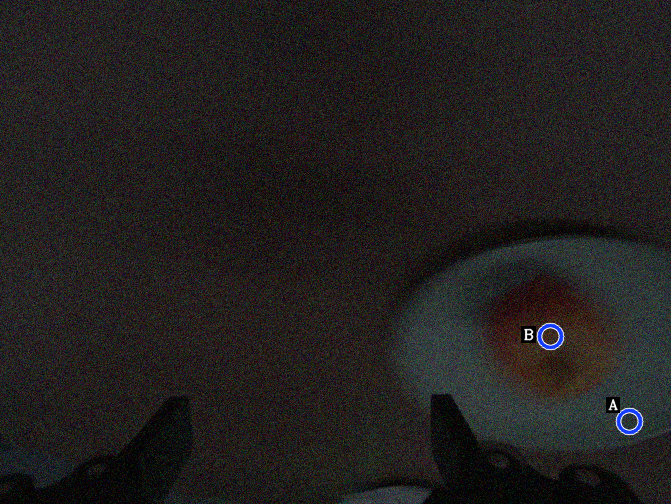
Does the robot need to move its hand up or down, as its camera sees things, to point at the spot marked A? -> Down
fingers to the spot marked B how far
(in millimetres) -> 177 mm
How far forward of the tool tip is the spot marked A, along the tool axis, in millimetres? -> 150 mm
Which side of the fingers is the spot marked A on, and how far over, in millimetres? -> Right 249 mm
